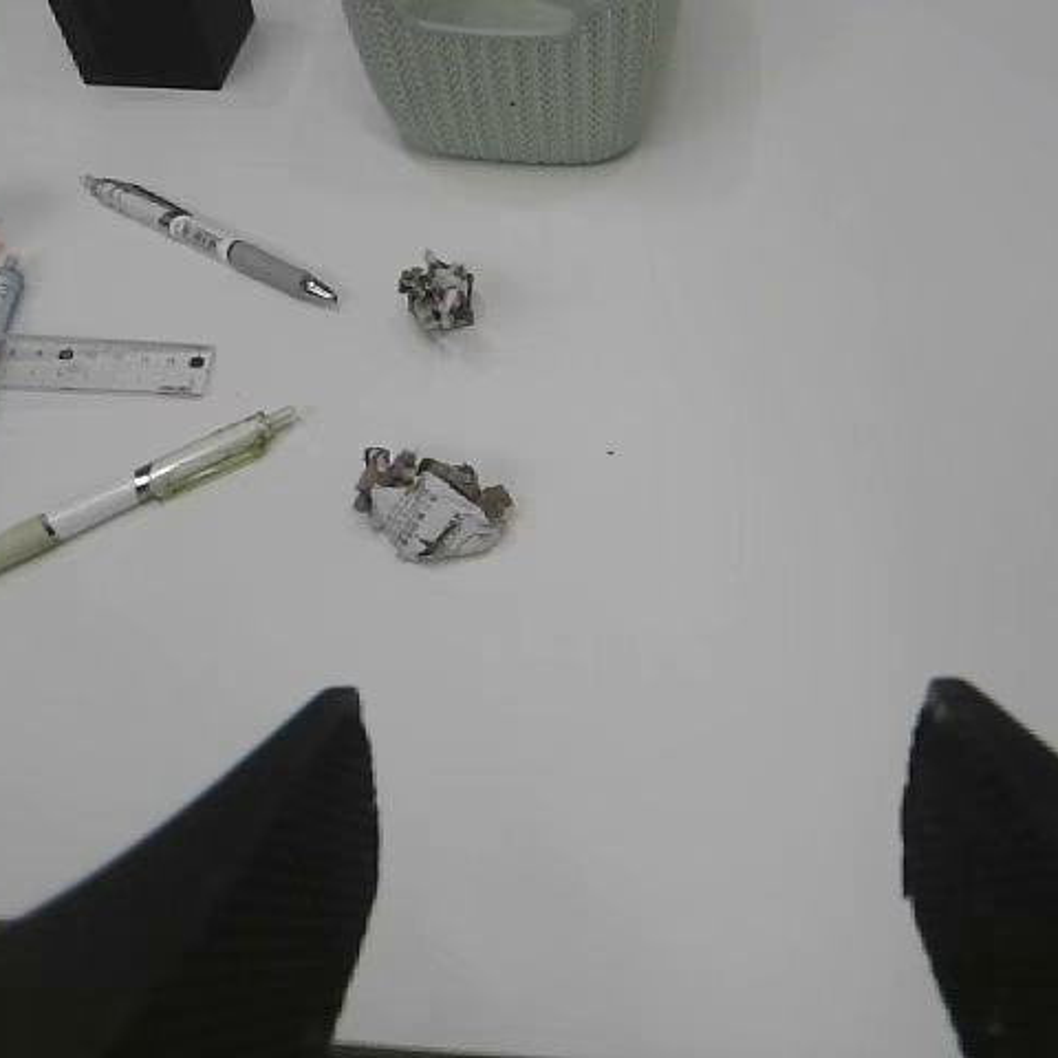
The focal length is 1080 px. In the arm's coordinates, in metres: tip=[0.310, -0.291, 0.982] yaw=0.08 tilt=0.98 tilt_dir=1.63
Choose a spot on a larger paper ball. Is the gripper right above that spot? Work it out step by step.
Larger paper ball: at (435, 503)
Spot straight below the gripper: (604, 987)
Offset right in the picture ≈ -0.060 m
Offset up in the picture ≈ 0.156 m
Picture right, in the arm's axes = (cos(yaw), sin(yaw)) = (cos(0.08), sin(0.08)) = (0.997, 0.080)
Picture up, in the arm's axes = (-sin(yaw), cos(yaw)) = (-0.080, 0.997)
Move = offset right * picture right + offset up * picture up = -0.060 * (0.997, 0.080) + 0.156 * (-0.080, 0.997) = (-0.072, 0.151) m
Target = tip + move = (0.310, -0.291) + (-0.072, 0.151) = (0.238, -0.140) m
Distance to move = sqrt((-0.072)^2 + 0.151^2) = 0.167 m
Lined up (within 0.02 m)? 0.167 >= 0.02, so no
